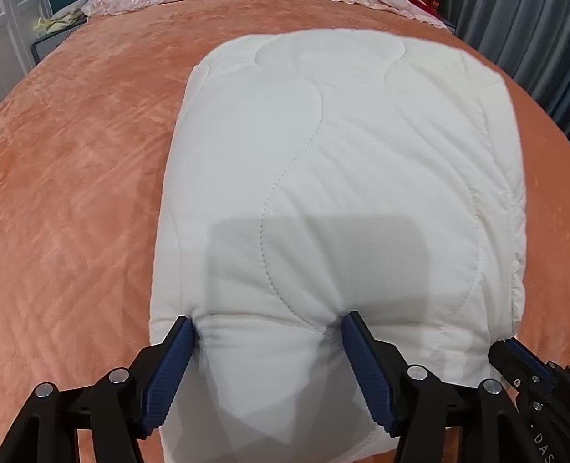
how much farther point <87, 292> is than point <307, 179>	0.056 metres
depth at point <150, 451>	0.128 metres
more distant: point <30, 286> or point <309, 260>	point <30, 286>
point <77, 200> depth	0.234 metres
